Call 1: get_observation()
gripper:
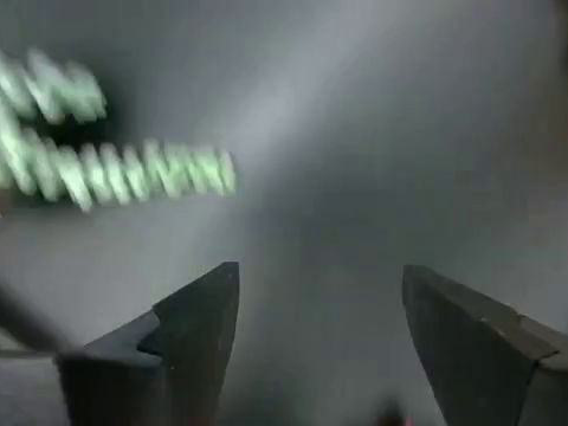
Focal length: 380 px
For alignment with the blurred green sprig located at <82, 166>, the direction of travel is left.
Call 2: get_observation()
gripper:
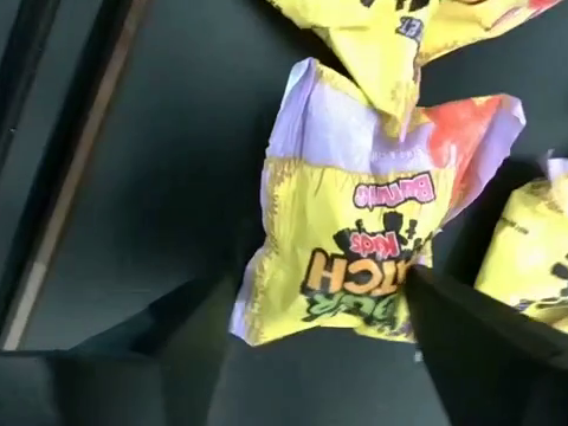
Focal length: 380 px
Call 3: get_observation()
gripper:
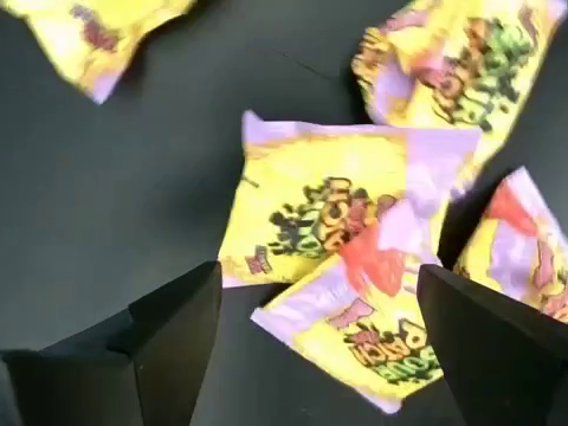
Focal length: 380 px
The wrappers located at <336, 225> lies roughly 2.9 centimeters from the fingertips.
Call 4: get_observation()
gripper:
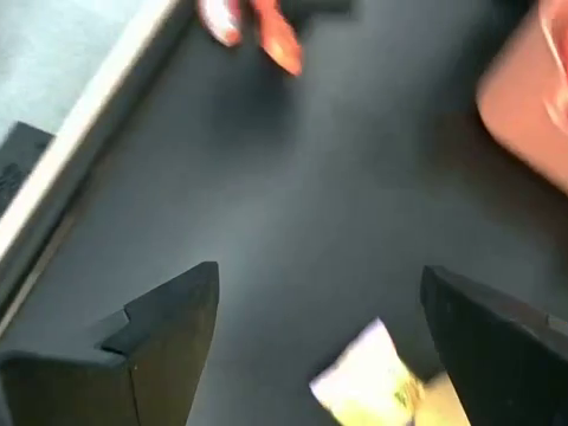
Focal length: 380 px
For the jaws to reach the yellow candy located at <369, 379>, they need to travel 5.5 centimeters to the right, 16.7 centimeters down and 14.2 centimeters forward.
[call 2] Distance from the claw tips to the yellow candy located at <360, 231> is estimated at 2.4 centimeters.
